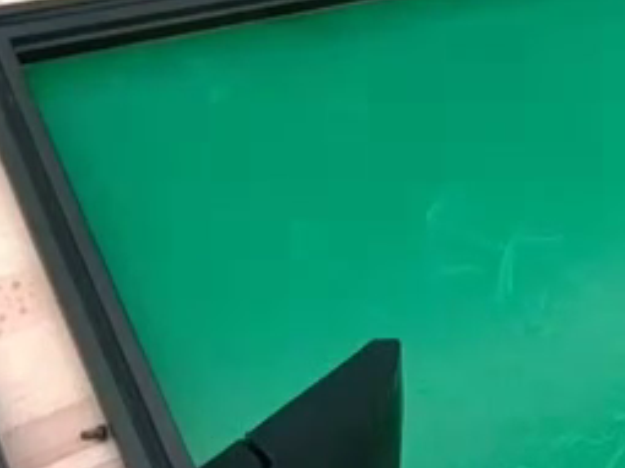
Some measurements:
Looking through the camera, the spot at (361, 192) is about 387 mm away.
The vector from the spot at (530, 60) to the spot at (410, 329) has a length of 192 mm.
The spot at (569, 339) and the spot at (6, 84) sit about 275 mm from each other.
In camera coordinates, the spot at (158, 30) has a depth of 406 mm.
